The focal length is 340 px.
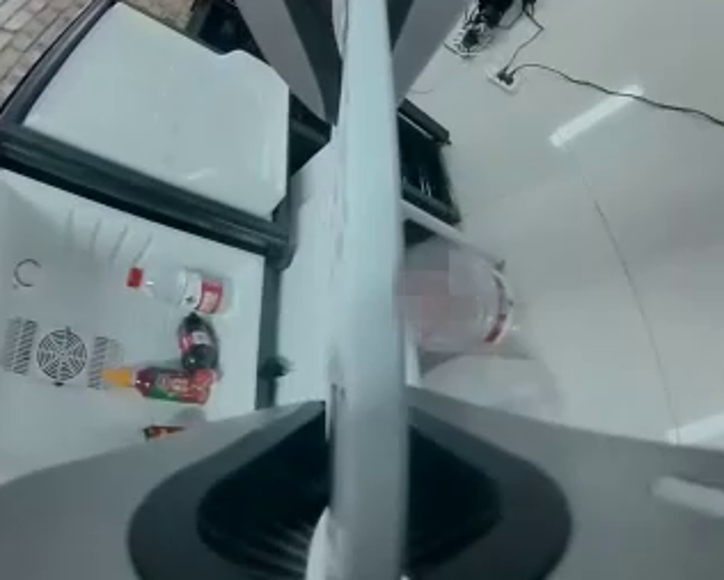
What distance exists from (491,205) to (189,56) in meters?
0.998

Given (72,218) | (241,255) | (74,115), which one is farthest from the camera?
(241,255)

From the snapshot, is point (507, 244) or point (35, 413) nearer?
point (35, 413)

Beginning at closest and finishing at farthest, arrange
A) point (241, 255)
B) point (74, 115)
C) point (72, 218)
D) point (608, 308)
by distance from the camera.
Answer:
1. point (74, 115)
2. point (72, 218)
3. point (241, 255)
4. point (608, 308)

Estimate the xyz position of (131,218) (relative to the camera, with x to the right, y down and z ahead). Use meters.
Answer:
(-0.318, -0.088, 0.412)

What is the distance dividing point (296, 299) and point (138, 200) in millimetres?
275

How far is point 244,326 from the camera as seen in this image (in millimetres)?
544

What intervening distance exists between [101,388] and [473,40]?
5.672 ft

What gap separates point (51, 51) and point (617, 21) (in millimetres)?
1522

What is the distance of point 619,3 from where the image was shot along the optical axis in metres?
0.793

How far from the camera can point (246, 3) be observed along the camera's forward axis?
0.087 m

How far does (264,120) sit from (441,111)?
104.7cm

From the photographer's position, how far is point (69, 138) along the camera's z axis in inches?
12.27

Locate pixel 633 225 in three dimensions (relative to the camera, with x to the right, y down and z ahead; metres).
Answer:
(0.721, -0.137, 0.791)

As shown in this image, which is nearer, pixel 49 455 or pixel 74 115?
pixel 74 115

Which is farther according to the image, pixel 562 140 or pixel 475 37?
pixel 475 37

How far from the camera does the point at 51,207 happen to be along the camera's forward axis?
0.355 metres

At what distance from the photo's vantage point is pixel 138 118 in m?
0.386

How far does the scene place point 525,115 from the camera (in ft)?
3.465

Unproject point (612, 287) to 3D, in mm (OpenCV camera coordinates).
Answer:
(650, 18, 815)

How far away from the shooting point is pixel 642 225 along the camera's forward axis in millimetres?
774

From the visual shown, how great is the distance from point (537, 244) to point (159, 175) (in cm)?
99.2

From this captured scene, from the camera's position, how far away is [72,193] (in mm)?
348
